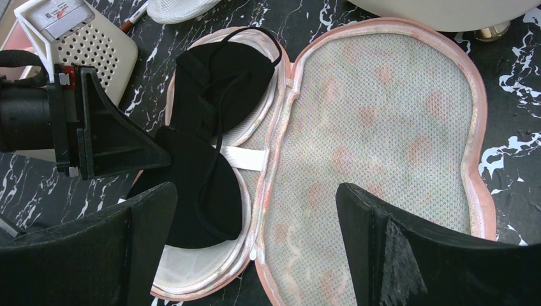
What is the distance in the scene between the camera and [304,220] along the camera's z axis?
27.2 cm

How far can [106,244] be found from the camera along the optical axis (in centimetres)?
8.2

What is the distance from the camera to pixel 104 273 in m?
0.081

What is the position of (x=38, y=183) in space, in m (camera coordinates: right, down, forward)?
(-0.410, 0.050, 0.482)

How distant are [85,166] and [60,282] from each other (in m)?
0.215

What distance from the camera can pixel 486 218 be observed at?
0.629 feet

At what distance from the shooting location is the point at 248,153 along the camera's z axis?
0.297 m

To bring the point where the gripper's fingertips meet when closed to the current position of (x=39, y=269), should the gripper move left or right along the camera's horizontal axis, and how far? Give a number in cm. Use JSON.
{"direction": "left", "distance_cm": 4.0}

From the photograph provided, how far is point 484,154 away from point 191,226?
0.893 ft

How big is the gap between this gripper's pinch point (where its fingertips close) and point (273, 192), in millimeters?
141

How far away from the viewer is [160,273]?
291 millimetres

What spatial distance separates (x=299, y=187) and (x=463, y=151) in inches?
5.82

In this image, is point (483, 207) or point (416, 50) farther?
point (416, 50)

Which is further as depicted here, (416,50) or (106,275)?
(416,50)

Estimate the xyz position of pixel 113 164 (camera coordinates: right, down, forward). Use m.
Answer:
(-0.156, 0.008, 0.271)

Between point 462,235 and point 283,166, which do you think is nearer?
point 462,235

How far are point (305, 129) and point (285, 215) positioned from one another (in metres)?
0.094

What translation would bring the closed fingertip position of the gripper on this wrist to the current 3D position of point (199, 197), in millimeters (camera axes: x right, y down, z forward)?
(-64, 25, 132)

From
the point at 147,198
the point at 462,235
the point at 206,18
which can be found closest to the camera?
the point at 462,235

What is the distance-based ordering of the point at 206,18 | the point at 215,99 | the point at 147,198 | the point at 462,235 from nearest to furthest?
1. the point at 462,235
2. the point at 147,198
3. the point at 215,99
4. the point at 206,18

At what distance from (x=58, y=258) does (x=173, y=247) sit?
0.264m

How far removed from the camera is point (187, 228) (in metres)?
0.280

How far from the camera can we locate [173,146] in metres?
0.310

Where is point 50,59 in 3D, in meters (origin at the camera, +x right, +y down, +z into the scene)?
(-0.177, -0.077, 0.219)

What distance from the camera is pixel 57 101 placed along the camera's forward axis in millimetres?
222

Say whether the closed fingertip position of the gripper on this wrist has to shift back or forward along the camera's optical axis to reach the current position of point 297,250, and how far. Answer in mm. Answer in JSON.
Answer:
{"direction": "forward", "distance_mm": 117}

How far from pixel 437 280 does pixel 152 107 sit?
0.426m
